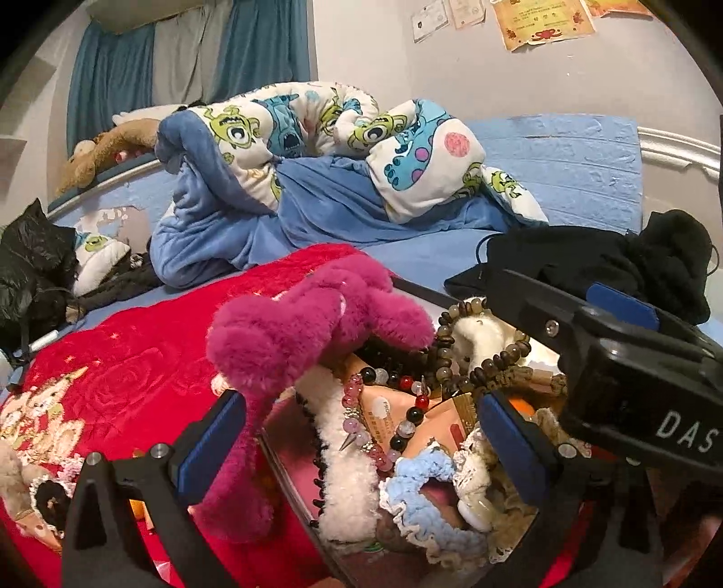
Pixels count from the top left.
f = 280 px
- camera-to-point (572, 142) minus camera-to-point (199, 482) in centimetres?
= 44.1
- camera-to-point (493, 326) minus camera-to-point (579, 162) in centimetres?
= -34.8
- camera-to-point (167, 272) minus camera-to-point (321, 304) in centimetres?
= 41.8
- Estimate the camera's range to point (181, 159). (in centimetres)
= 58.9
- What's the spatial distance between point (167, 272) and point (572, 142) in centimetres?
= 115.1
